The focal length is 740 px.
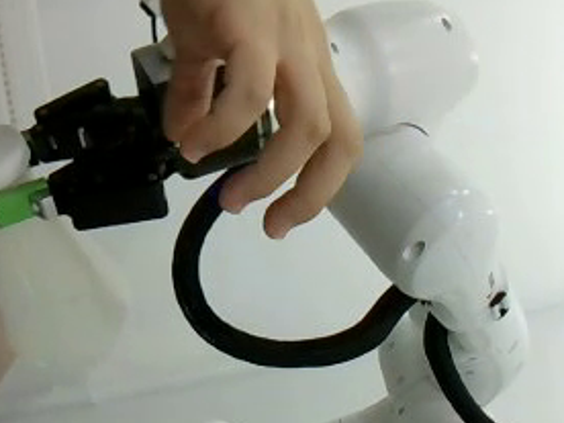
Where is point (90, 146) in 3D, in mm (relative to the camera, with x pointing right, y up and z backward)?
(-116, 41, -441)

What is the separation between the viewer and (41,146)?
464 mm

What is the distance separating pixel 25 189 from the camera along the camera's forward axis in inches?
16.37

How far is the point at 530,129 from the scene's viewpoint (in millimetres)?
1547

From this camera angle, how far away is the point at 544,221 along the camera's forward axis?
1590 millimetres

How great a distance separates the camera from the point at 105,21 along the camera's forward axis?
1.501 metres

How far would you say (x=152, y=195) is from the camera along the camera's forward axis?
42.4cm

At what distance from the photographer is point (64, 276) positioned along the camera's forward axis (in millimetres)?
477

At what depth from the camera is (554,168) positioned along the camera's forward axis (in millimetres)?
1564

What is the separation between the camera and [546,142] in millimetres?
1552
